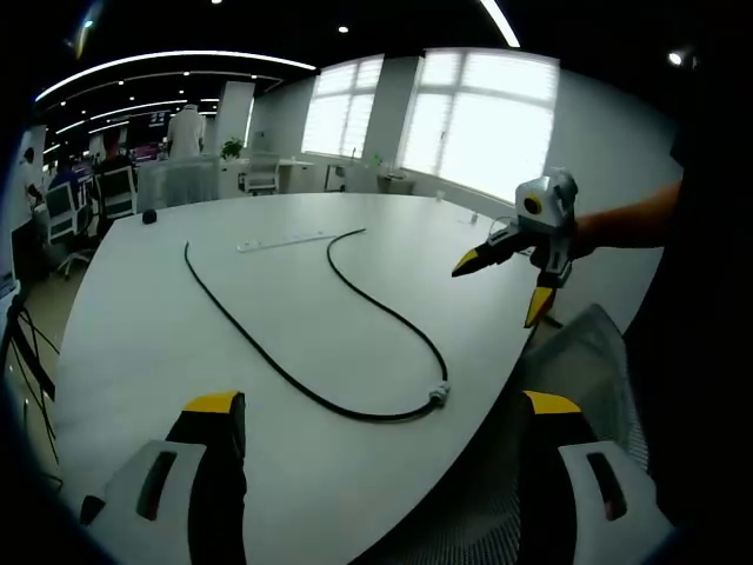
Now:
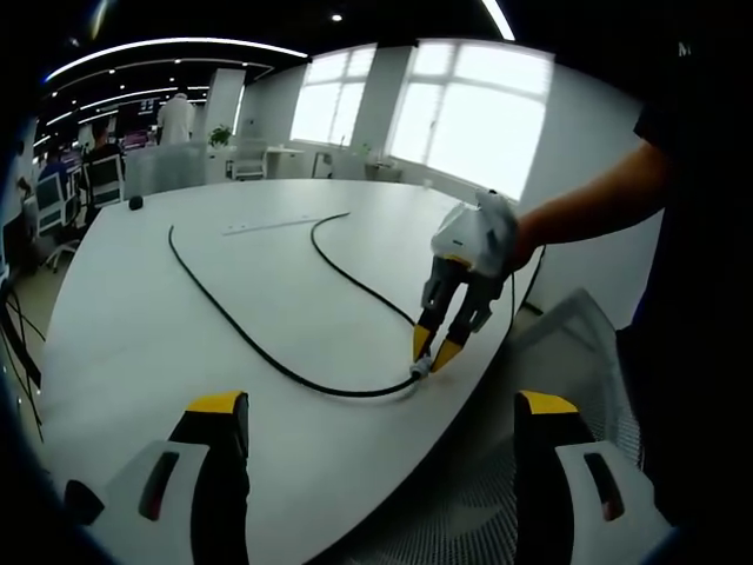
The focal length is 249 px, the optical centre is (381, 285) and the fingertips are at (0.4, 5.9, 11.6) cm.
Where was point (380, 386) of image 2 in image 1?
[399, 410]
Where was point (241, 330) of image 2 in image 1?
[260, 347]
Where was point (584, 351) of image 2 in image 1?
[600, 365]
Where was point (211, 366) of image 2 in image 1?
[228, 384]
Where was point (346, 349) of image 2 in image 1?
[365, 371]
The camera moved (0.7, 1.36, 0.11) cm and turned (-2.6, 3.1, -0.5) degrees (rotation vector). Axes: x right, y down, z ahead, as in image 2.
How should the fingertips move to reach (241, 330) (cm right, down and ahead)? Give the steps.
Match in image 1: (260, 347)
Lens distortion: too large to triangulate
Estimated depth ≈ 28.1 cm
Right of the camera ≈ -18.0 cm
Down from the camera ≈ 5.7 cm
From the fingertips = (right, down, depth) - fingertips = (-18.0, 5.7, 28.1) - (0.4, 5.9, 11.6) = (-18.4, -0.2, 16.5) cm
Would the fingertips close on that exact spot? no
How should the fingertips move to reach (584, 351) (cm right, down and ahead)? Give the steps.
Match in image 1: (600, 365)
Lens distortion: too large to triangulate
Estimated depth ≈ 21.9 cm
Right of the camera ≈ 24.6 cm
Down from the camera ≈ 8.0 cm
From the fingertips = (right, down, depth) - fingertips = (24.6, 8.0, 21.9) - (0.4, 5.9, 11.6) = (24.2, 2.1, 10.3) cm
Would the fingertips close on that exact spot? no
